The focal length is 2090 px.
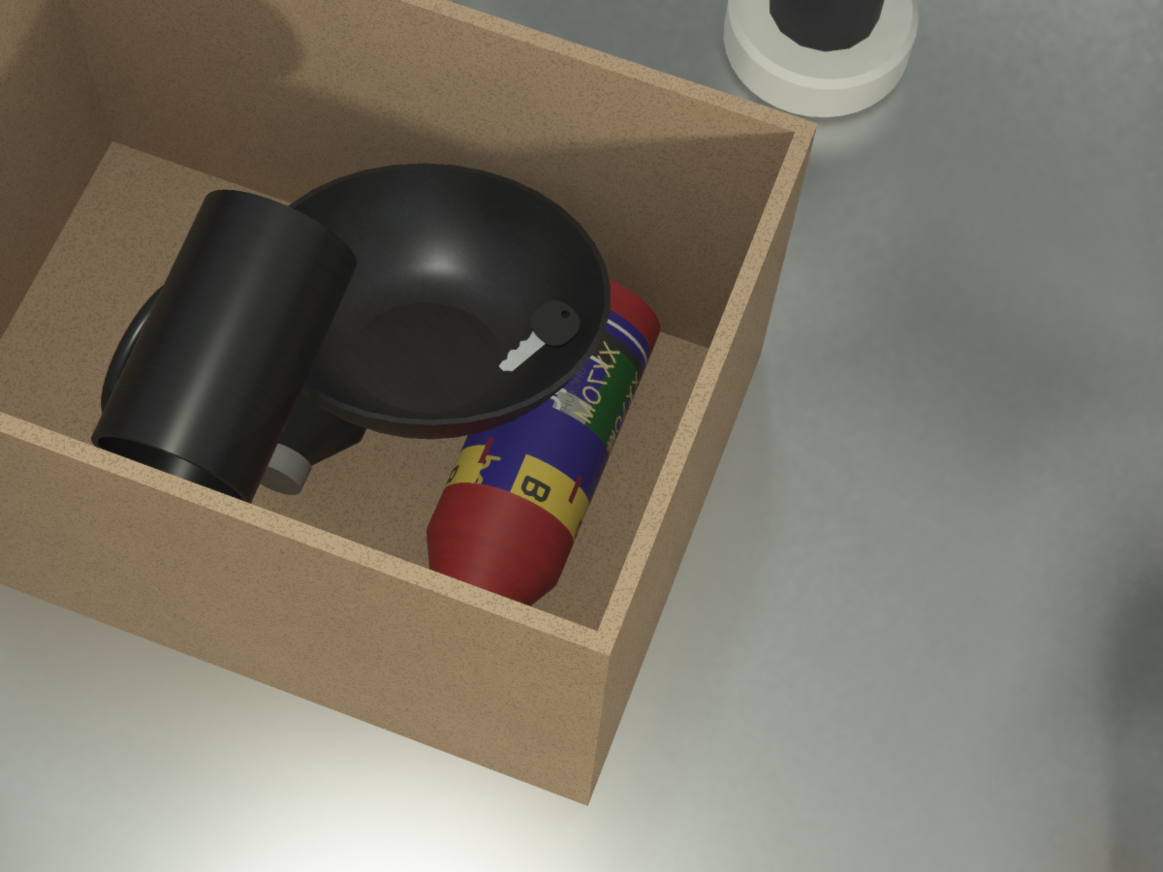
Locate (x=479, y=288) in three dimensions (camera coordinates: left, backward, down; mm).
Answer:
(49, -1010, -71)

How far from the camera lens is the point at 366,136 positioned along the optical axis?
1037 mm

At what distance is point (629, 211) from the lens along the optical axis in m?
1.01

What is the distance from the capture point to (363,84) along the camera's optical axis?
39.20 inches

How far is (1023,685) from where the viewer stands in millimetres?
1030

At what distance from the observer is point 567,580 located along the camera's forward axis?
104.2 centimetres

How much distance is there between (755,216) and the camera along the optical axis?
3.187 feet

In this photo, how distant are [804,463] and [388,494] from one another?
0.704ft

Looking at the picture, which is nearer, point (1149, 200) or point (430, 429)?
point (430, 429)

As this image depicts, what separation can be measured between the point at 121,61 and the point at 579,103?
0.26m

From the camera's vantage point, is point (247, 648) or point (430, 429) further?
point (247, 648)

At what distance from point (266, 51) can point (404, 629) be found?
309mm

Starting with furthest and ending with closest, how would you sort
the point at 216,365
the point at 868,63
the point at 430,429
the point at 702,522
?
the point at 868,63
the point at 702,522
the point at 430,429
the point at 216,365

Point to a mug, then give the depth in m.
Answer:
(225, 344), 0.843 m

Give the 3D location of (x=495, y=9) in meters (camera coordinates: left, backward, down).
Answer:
(0.049, -1.191, -0.243)

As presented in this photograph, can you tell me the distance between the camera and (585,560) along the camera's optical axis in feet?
3.44

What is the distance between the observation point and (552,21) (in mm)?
1188

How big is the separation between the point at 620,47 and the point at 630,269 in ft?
0.60
